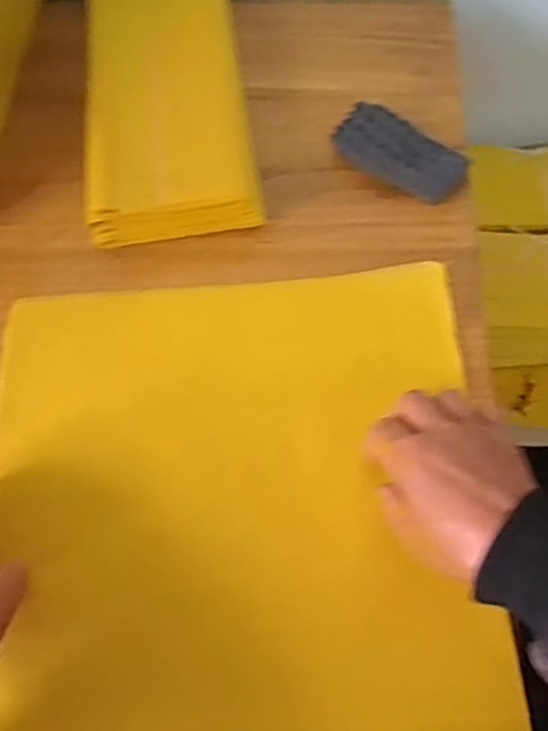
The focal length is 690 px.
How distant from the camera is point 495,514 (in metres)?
0.338

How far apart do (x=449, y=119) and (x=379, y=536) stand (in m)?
0.370

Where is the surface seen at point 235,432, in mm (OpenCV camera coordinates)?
(-25, 44, 454)

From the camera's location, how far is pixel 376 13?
0.658 meters

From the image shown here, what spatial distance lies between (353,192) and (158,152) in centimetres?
15.7

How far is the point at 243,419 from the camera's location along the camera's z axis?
458 millimetres

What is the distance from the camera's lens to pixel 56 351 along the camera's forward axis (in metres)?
0.491

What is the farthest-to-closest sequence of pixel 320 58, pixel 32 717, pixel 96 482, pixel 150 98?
1. pixel 320 58
2. pixel 150 98
3. pixel 96 482
4. pixel 32 717

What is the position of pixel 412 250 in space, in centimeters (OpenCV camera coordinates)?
(10.9, -9.0, 53.2)

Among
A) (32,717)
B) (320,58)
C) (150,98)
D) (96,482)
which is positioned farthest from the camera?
(320,58)

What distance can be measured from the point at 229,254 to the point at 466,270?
0.182 m

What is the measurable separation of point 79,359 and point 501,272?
1.553 ft

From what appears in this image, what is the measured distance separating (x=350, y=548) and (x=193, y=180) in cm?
29.2

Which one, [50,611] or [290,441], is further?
[290,441]

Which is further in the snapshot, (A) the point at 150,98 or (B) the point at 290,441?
(A) the point at 150,98

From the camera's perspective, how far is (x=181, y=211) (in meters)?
0.522

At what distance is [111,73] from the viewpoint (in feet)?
1.848

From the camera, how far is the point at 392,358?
470 millimetres

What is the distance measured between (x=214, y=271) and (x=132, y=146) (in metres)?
0.113

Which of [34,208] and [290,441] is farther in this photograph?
[34,208]

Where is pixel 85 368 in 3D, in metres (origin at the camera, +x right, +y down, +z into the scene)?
(-0.129, 0.002, 0.481)

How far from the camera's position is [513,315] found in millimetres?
727

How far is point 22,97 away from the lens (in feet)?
2.079
